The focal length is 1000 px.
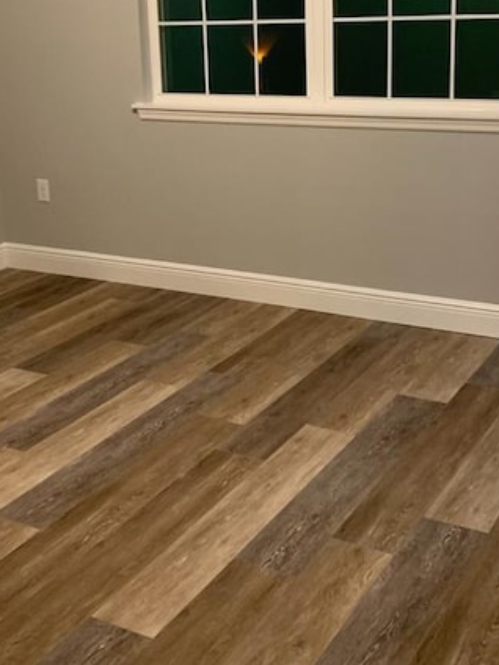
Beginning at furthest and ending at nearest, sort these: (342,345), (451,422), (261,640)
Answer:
(342,345) → (451,422) → (261,640)

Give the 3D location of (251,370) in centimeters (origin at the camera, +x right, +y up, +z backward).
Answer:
(1, -14, -378)

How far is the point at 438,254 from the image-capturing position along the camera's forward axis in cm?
405

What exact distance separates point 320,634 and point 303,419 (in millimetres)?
1091

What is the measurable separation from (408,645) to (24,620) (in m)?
0.88

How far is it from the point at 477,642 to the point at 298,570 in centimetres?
47

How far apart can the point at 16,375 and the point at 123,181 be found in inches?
50.4

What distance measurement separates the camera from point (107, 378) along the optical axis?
3735 millimetres

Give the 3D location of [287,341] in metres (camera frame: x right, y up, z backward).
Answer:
(0.15, -0.03, -4.05)

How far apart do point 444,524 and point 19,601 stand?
43.9 inches

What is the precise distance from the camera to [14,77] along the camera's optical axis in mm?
4800

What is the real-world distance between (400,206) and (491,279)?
0.46 m

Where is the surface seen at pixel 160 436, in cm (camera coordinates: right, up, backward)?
(-29, -33, -327)

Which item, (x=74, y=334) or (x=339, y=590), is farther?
(x=74, y=334)

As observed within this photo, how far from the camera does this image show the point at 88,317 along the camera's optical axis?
440 centimetres

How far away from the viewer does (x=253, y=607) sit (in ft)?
8.02

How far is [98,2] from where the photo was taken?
443cm

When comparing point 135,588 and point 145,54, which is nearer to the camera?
point 135,588

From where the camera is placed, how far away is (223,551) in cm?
267

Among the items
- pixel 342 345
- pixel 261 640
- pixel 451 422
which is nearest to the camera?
pixel 261 640

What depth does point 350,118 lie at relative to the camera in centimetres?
403

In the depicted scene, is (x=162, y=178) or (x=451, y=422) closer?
(x=451, y=422)

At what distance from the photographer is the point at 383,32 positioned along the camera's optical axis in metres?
3.97
